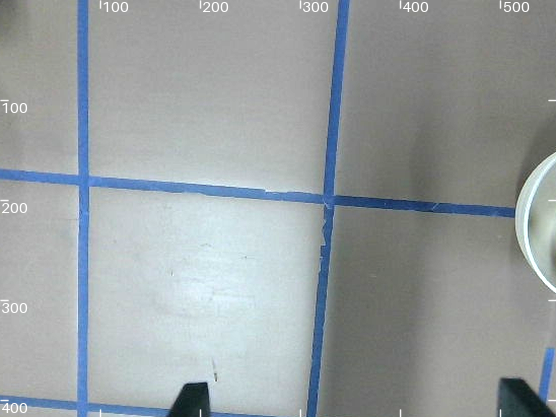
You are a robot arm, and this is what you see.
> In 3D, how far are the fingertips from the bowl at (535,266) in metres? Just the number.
0.289
